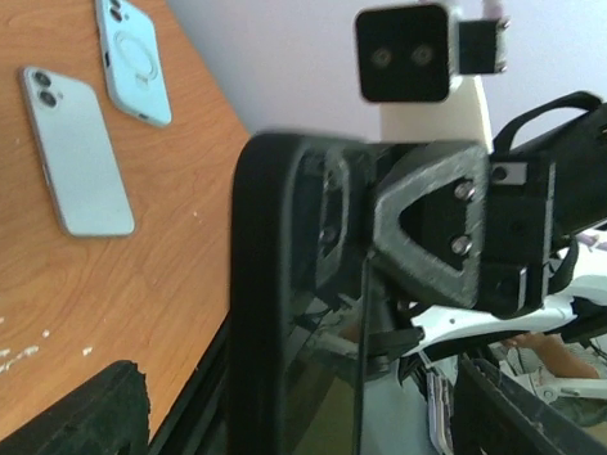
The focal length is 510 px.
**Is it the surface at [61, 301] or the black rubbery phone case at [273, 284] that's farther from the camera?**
surface at [61, 301]

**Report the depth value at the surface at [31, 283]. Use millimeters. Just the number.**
325

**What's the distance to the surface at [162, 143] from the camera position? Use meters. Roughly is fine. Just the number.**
0.52

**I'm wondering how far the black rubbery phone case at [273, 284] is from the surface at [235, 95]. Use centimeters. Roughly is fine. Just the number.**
67

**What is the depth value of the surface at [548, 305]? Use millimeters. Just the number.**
493

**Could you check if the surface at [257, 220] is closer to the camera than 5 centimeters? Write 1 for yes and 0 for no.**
0

